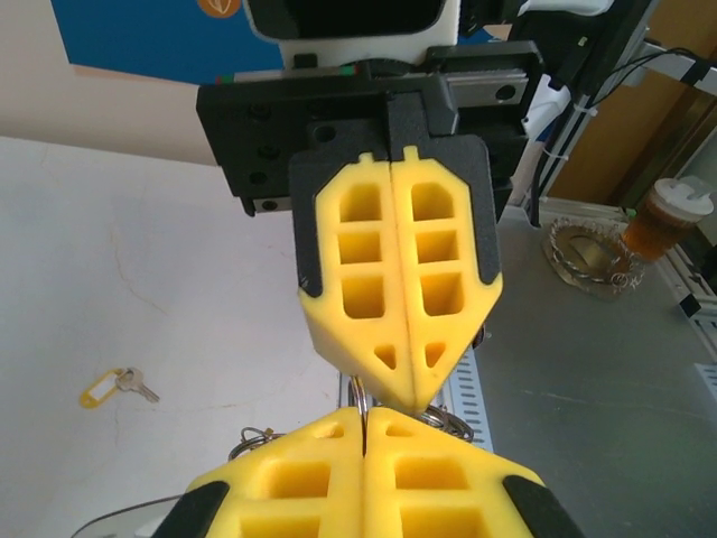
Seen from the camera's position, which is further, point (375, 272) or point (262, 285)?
point (262, 285)

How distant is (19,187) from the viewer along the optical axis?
0.642 meters

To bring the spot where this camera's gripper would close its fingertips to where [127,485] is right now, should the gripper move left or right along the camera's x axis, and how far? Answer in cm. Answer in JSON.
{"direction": "left", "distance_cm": 21.6}

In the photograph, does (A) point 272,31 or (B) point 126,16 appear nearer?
(A) point 272,31

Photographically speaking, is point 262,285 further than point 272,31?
Yes

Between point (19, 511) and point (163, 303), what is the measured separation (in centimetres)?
24.3

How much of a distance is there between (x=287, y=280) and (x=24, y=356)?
30.6 cm

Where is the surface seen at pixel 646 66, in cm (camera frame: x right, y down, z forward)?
(41.0, -28.7, 62.1)

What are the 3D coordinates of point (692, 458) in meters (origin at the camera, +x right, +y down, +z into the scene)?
(0.399, 0.228, 0.522)

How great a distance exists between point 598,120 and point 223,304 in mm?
858

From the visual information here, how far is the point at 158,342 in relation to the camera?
50.9cm

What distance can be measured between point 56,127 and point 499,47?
84.5cm

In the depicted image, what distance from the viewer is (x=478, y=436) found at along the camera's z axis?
1.624 feet

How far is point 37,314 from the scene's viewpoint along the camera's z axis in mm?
508

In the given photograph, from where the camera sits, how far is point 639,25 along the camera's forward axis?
0.588 meters

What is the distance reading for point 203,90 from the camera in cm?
11.9

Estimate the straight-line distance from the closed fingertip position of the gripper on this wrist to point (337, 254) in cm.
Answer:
4.1

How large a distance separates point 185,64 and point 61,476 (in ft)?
1.860

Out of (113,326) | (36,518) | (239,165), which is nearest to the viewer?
(239,165)

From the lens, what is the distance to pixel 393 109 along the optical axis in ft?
0.383

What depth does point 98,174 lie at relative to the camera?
693 mm

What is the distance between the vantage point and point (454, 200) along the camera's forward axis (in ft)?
0.361

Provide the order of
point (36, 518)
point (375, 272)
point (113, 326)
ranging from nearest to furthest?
1. point (375, 272)
2. point (36, 518)
3. point (113, 326)

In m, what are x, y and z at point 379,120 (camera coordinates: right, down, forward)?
(0.005, -0.040, 0.120)

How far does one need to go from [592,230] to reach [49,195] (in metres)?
0.891

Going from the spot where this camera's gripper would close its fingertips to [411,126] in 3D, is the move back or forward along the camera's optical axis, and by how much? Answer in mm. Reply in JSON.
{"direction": "forward", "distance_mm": 22}

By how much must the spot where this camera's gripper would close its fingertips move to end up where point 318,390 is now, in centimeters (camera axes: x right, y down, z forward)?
(-4.8, 10.4, 40.8)
